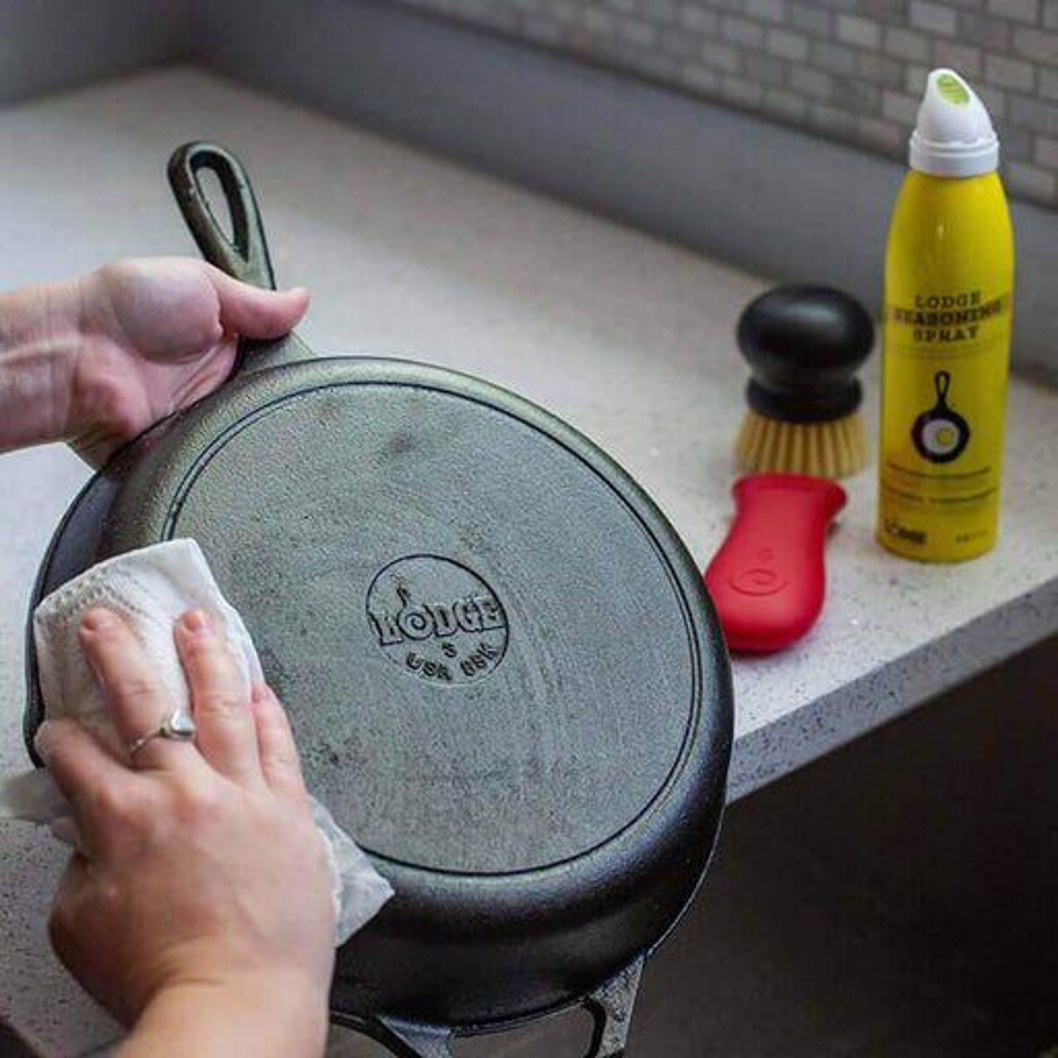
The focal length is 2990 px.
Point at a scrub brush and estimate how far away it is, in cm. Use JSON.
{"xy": [804, 383], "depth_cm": 140.0}
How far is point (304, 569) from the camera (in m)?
1.157
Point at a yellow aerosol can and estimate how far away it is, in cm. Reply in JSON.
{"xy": [945, 335], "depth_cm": 130.6}
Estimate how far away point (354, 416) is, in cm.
121.2
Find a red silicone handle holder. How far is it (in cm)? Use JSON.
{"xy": [773, 561], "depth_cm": 133.1}
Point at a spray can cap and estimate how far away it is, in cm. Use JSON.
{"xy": [953, 131], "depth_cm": 126.6}
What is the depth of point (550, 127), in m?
1.786
